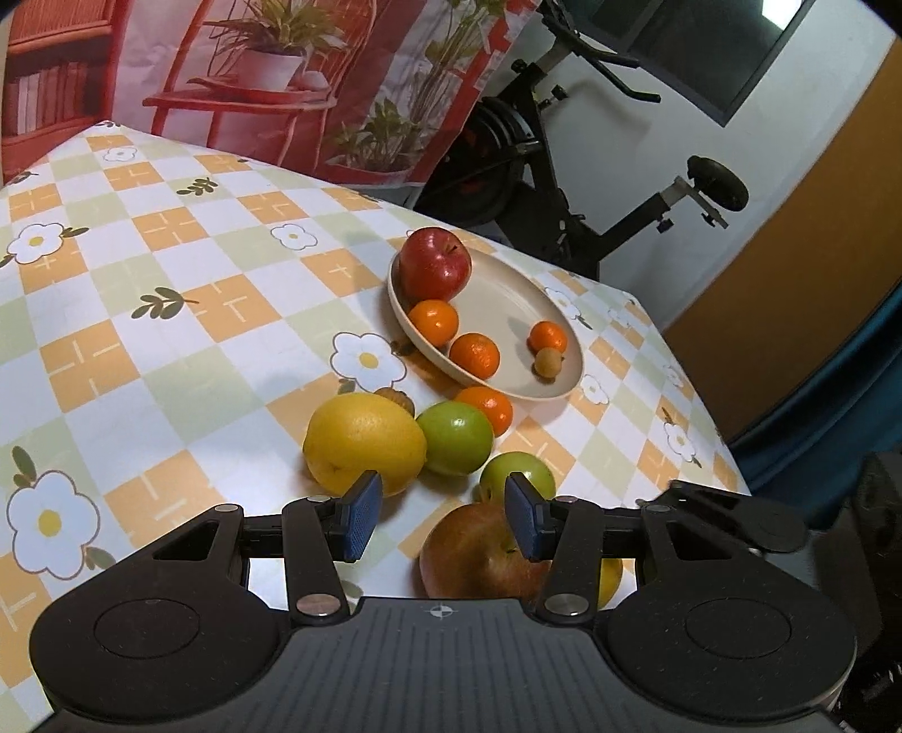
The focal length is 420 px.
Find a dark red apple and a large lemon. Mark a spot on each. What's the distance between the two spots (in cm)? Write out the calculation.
Dark red apple: at (433, 260), depth: about 31.8 cm
Large lemon: at (358, 431), depth: about 19.3 cm
Difference across the image: about 12.1 cm
Depth difference = 31.8 - 19.3 = 12.5 cm
Total distance = sqrt(difference across the image^2 + depth difference^2) = sqrt(12.1^2 + 12.5^2) = 17.4 cm
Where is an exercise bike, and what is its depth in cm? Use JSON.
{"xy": [477, 184], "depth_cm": 132.2}
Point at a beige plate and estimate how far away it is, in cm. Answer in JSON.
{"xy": [499, 304], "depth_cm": 41.8}
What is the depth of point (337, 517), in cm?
10.0
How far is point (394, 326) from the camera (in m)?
0.33
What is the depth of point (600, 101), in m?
1.21
